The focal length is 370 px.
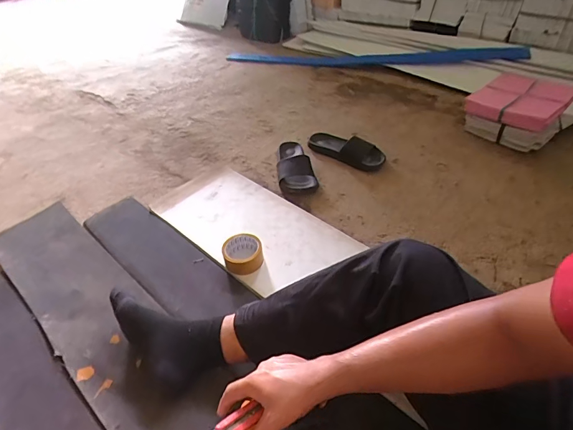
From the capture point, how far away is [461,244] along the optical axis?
0.875 metres

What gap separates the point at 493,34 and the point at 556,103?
63.7 cm

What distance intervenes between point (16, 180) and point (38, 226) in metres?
0.313

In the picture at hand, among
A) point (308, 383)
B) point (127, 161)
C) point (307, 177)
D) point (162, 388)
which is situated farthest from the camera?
point (127, 161)

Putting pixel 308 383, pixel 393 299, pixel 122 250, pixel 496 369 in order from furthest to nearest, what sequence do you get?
pixel 122 250
pixel 393 299
pixel 308 383
pixel 496 369

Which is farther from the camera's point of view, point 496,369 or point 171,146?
point 171,146

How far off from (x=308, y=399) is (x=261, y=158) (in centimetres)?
86.1

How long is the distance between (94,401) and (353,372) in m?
0.494

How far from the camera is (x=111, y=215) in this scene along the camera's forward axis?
102.7 cm

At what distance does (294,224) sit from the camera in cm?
93.4

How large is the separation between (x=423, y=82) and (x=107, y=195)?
4.060ft

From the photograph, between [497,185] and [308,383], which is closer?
[308,383]

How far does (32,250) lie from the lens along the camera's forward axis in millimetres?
954

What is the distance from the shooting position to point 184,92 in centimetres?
160.4

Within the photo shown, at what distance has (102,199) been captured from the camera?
1.116 metres

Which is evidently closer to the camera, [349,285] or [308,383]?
[308,383]

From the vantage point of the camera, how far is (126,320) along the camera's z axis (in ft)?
2.239

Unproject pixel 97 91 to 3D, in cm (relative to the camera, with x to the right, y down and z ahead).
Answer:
(-84.7, -55.1, 164.6)

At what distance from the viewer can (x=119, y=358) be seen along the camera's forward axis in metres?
0.709

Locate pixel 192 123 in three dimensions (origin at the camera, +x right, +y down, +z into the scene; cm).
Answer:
(-36.0, -35.0, 140.1)

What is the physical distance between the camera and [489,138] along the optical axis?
1.166m

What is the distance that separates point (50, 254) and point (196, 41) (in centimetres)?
150.4

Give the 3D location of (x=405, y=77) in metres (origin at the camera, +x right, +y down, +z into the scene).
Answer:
(0.482, -0.555, 1.484)
